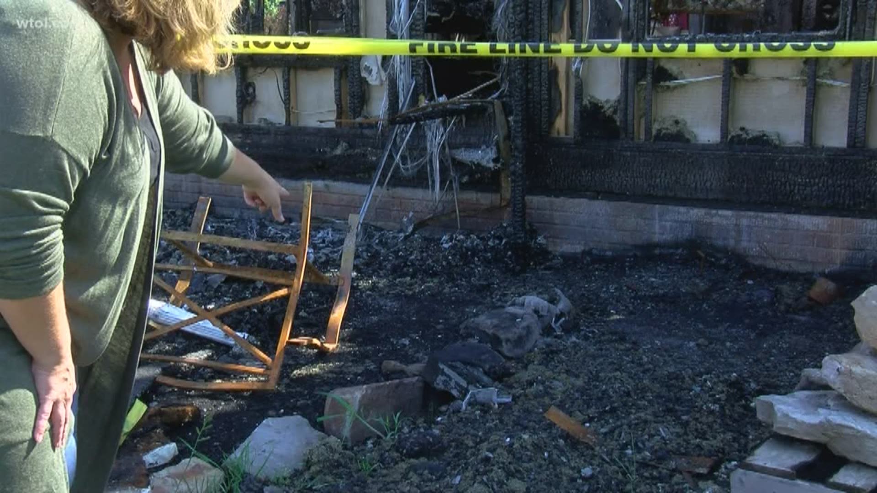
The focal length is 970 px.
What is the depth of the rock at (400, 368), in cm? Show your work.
Edges: (380, 367), (424, 369)
Actual size ≈ 22.0 cm
Size in the image = √((424 - 380)² + (369 - 367)²) = 44 px
Distance = focal length × actual size / size in the image = 970 × 22.0 / 44 = 485.0 cm
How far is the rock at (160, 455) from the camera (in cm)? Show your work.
Edges: (144, 462), (178, 449)
Actual size ≈ 15.4 cm
Size in the image = √((178 - 144)² + (462 - 449)²) = 36 px
Distance = focal length × actual size / size in the image = 970 × 15.4 / 36 = 414.9 cm
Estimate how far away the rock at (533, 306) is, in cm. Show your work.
Edges: (512, 299), (556, 326)
Actual size ≈ 29.2 cm
Size in the image = √((556 - 512)² + (326 - 299)²) = 52 px
Distance = focal length × actual size / size in the image = 970 × 29.2 / 52 = 544.7 cm
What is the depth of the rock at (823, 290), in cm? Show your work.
Edges: (831, 280), (815, 303)
Actual size ≈ 16.7 cm
Size in the image = √((831 - 815)² + (303 - 280)²) = 28 px
Distance = focal length × actual size / size in the image = 970 × 16.7 / 28 = 578.5 cm
